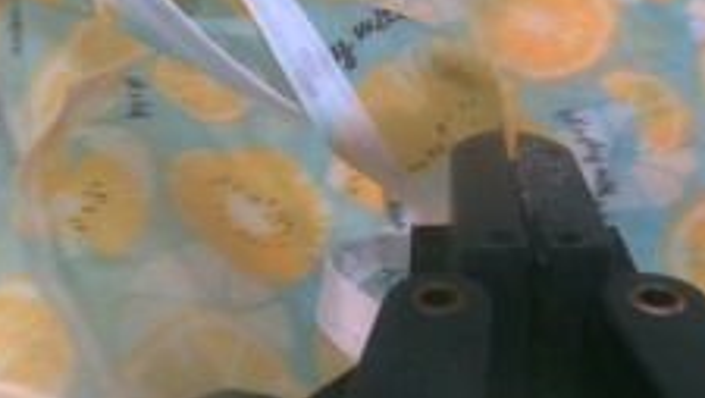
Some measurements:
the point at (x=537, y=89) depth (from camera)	21.2 centimeters
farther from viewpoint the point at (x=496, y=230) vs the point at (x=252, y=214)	The point at (x=252, y=214)
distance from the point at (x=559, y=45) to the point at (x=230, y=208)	11.8 centimeters
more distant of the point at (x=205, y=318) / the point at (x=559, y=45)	The point at (x=559, y=45)
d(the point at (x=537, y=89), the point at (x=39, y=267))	15.4 centimeters
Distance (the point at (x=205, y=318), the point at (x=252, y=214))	3.2 centimeters
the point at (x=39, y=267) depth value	20.0 centimeters
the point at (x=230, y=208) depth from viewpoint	20.2 centimeters
